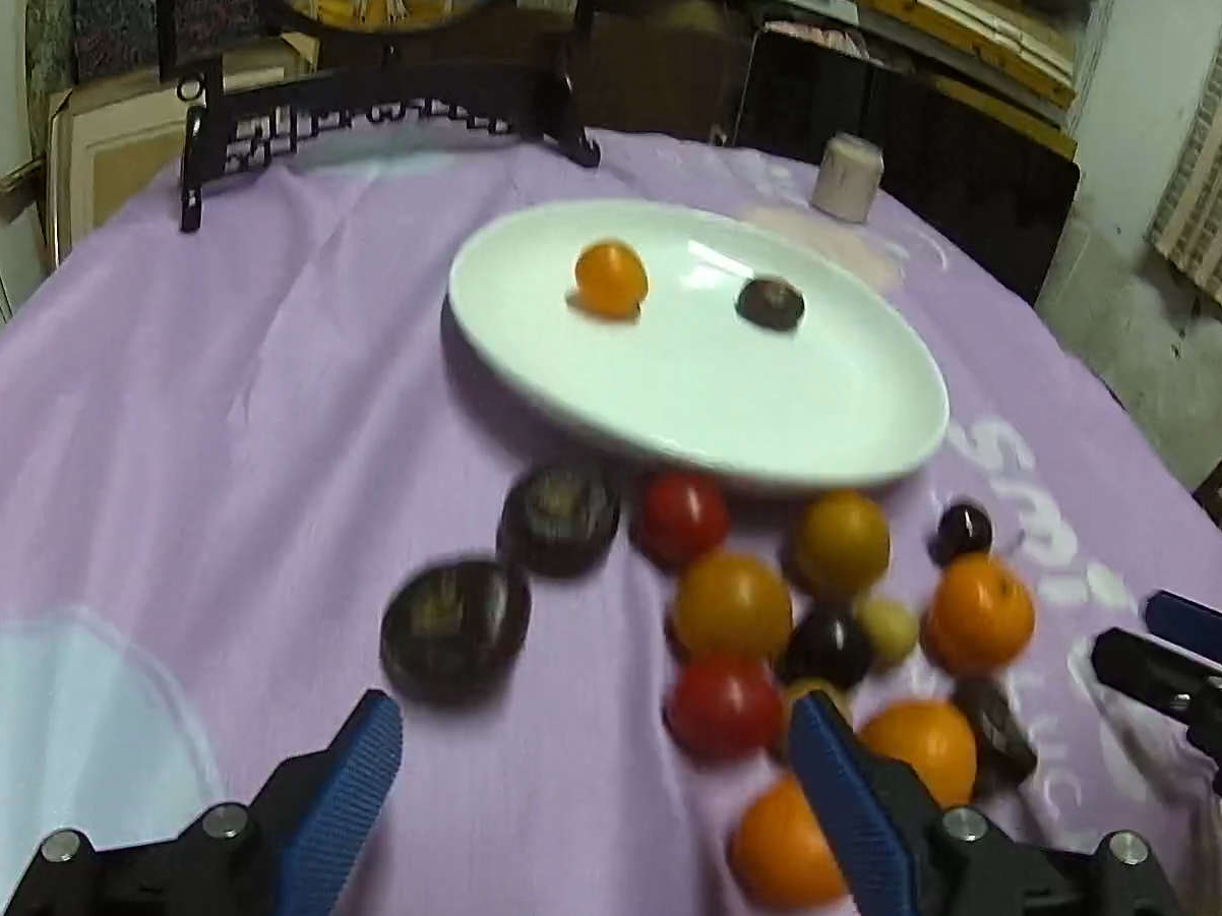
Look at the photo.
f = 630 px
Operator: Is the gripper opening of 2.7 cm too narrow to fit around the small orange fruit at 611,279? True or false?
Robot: true
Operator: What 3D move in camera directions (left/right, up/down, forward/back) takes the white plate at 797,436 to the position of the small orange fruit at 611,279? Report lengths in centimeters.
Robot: left: 8.4 / up: 8.1 / forward: 1.9
